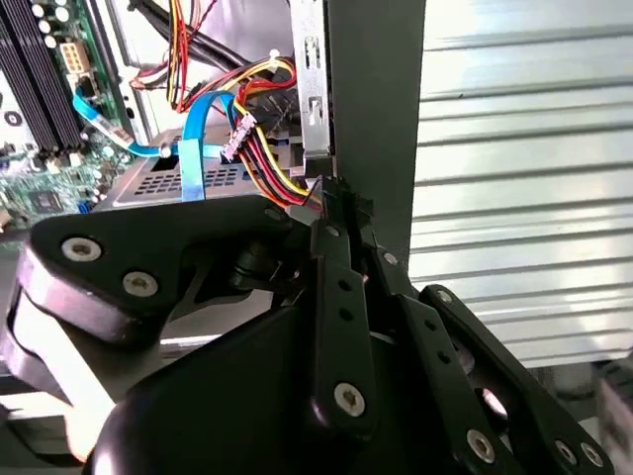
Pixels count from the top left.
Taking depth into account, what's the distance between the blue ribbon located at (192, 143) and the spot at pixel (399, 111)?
about 8.4 cm

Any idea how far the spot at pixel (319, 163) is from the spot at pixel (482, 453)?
about 13.4 cm

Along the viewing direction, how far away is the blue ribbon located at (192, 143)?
about 14.8 cm

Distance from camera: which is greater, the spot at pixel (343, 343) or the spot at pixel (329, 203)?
the spot at pixel (329, 203)

